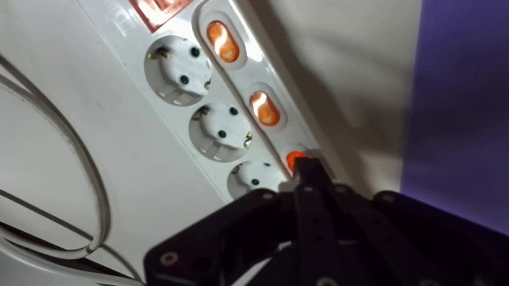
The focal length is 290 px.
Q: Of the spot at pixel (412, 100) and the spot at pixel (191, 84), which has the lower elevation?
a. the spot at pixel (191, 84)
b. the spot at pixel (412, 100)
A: b
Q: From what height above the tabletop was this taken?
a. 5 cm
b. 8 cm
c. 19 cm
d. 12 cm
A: c
